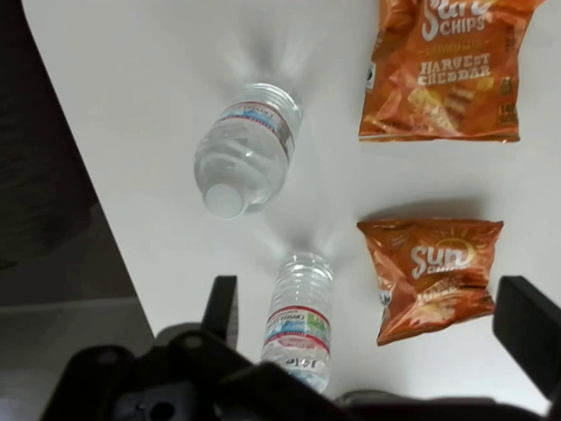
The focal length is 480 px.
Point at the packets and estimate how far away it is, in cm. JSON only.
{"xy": [438, 271], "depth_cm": 47.7}
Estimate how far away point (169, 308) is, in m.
0.60
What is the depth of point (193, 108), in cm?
45.8
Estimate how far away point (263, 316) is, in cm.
58.6
